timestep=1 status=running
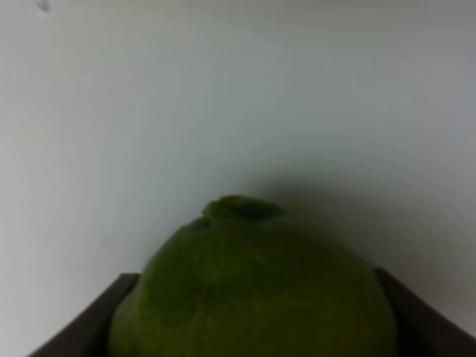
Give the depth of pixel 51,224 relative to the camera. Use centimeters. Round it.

Measured from the camera, pixel 51,224 is 13cm away.

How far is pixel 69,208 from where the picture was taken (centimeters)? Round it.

The distance from the camera to pixel 69,208 is 13cm.

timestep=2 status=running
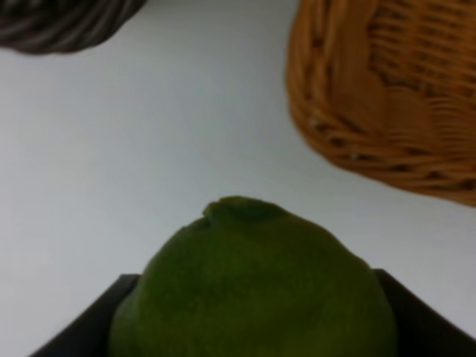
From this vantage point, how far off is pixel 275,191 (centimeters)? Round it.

The camera sees pixel 275,191 at a depth of 23cm.

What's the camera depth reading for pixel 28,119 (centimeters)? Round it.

The distance between the lens and pixel 28,119 is 22cm.

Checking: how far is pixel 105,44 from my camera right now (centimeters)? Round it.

From the viewpoint of this photo, pixel 105,44 is 21cm away.

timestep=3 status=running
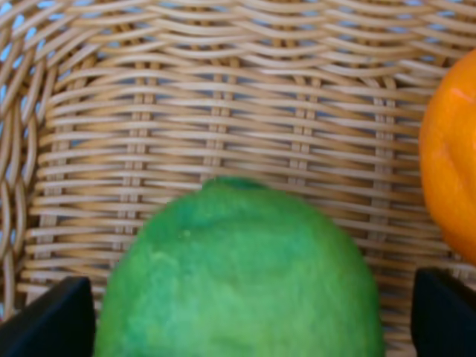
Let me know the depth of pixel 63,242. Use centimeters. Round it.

In camera coordinates, pixel 63,242 has a depth of 17cm.

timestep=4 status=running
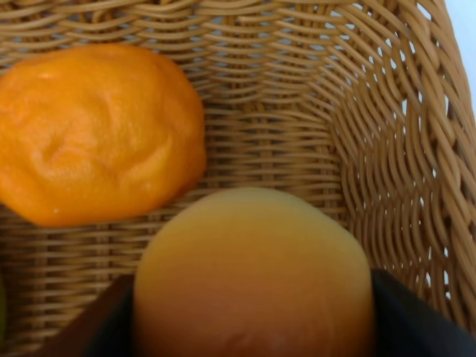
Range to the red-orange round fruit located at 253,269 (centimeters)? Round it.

The camera sees the red-orange round fruit located at 253,269 at a depth of 10cm.

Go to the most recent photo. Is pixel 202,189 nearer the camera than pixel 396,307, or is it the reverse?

Looking at pixel 202,189 and pixel 396,307, what sits nearer the lens is pixel 396,307.

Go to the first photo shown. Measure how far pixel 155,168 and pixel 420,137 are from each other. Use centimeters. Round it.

Going straight from pixel 155,168 to pixel 420,137 covers 8cm.

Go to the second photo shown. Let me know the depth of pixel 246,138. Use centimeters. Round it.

The depth of pixel 246,138 is 23cm.

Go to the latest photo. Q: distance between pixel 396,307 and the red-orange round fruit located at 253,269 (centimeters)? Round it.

As the crow flies, pixel 396,307 to the red-orange round fruit located at 253,269 is 3cm.

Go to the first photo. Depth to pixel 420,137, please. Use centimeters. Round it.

Along the camera's viewing axis, pixel 420,137 is 13cm out.

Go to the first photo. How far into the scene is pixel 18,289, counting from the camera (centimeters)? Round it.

From the lens, pixel 18,289 is about 14cm away.

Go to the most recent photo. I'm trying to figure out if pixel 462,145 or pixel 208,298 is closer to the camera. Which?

Of pixel 462,145 and pixel 208,298, the shallower in depth is pixel 208,298.

